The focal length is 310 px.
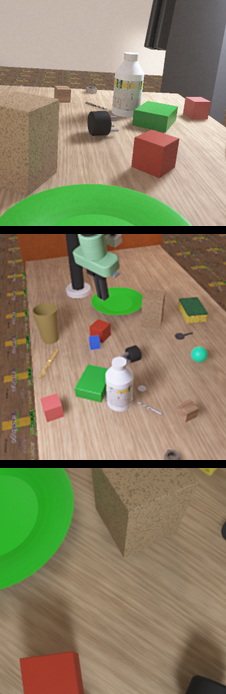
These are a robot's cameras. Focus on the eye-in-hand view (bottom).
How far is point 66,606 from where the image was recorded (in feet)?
0.96

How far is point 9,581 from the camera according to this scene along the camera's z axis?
0.931 feet

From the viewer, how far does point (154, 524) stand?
0.26 meters

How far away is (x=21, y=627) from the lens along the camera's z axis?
0.29 m

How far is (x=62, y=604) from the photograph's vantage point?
0.965ft

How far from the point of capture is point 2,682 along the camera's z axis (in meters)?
0.27

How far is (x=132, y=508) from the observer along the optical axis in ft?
0.70
